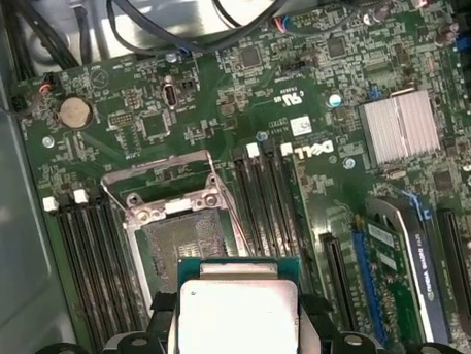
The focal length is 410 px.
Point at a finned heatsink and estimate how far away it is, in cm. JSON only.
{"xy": [398, 122], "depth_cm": 27.1}
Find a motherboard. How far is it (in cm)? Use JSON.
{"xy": [334, 150], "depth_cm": 28.2}
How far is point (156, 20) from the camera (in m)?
0.29
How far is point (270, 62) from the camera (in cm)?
27.9
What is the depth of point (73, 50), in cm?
29.2
